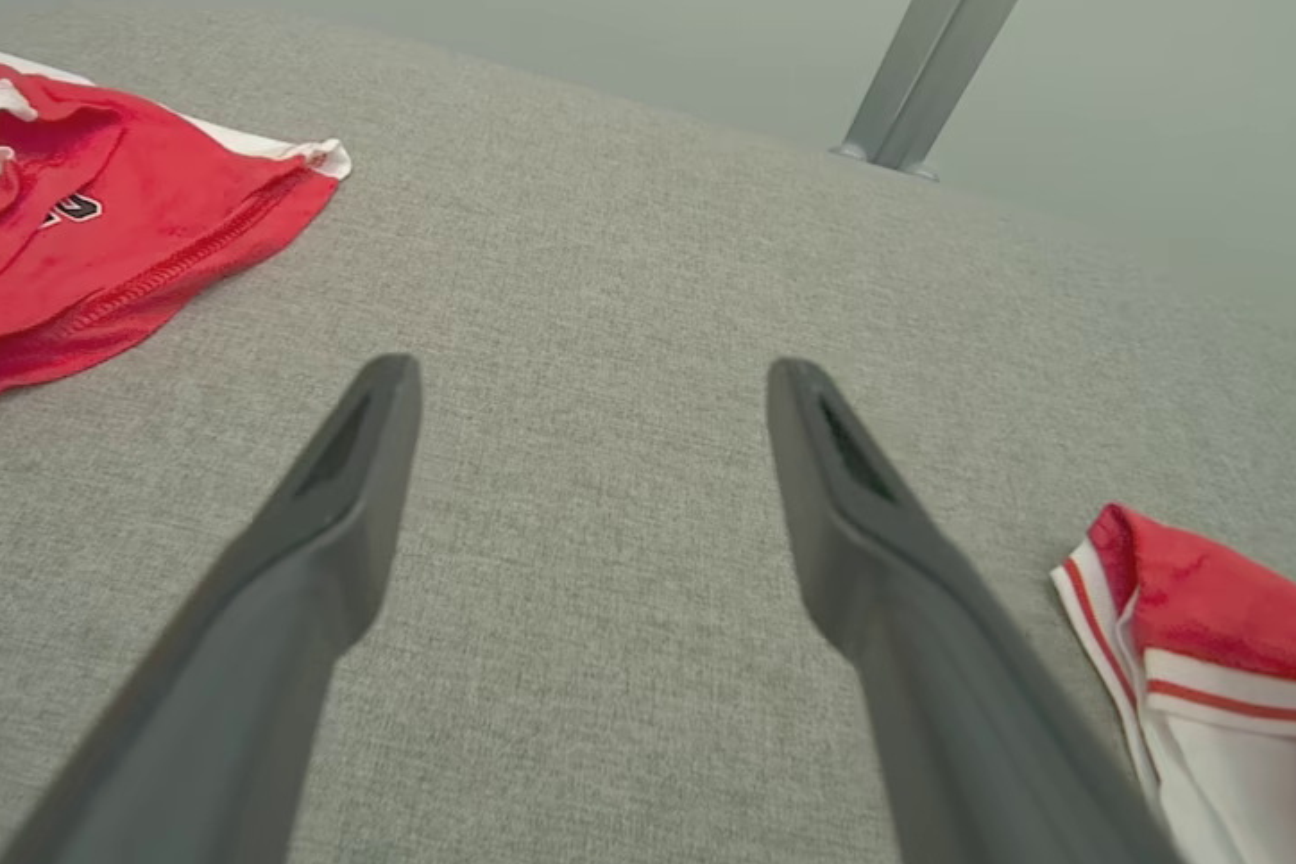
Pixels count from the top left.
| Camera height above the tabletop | 8.1 inches. |
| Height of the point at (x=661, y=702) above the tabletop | 0.0 inches. |
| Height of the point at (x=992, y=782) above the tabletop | 5.9 inches. |
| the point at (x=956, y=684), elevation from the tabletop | 5.8 inches. |
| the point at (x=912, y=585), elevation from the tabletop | 5.7 inches. |
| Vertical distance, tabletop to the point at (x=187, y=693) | 5.4 inches. |
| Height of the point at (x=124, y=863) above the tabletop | 5.4 inches. |
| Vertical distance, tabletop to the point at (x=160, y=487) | 0.0 inches. |
